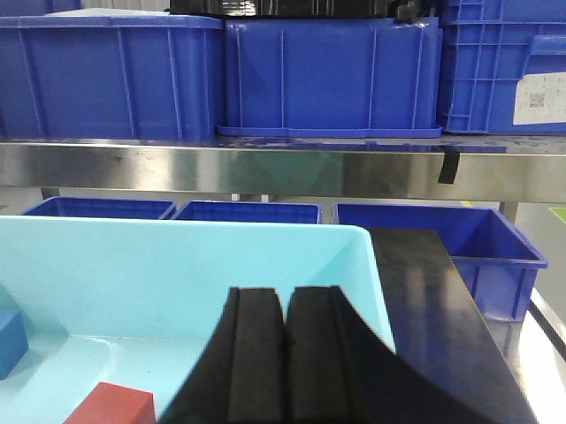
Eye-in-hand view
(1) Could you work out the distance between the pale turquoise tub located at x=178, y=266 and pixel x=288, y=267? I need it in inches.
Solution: 3.3 inches
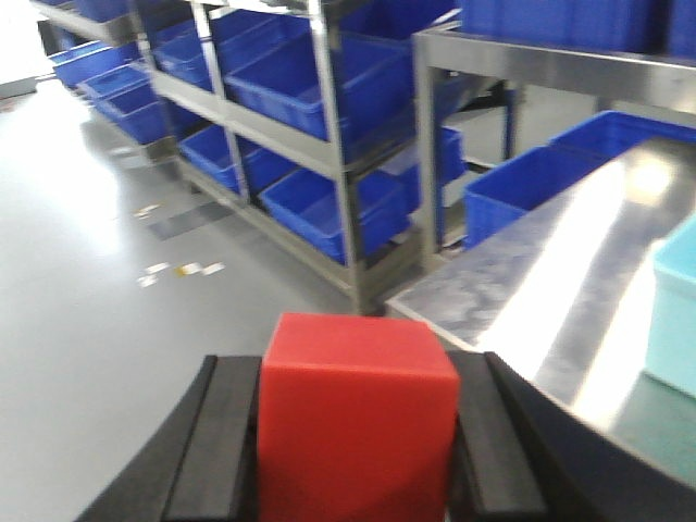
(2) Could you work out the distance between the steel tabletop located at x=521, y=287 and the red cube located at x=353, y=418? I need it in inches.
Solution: 18.4 inches
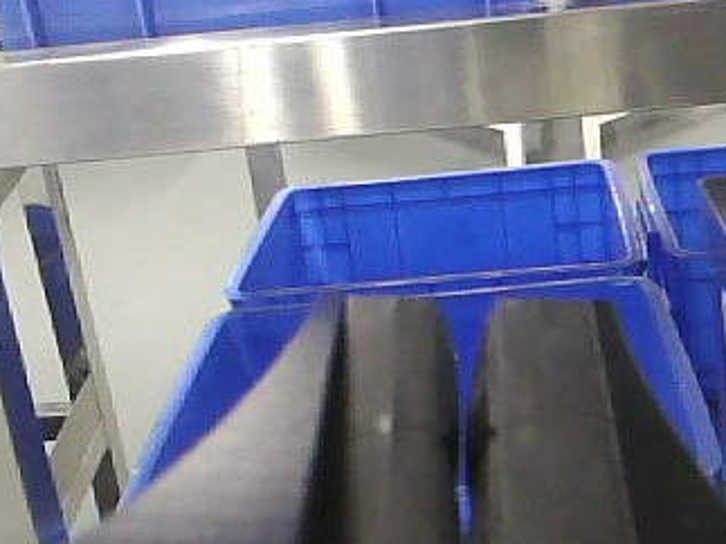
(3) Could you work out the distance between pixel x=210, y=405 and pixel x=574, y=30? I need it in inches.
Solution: 21.4 inches
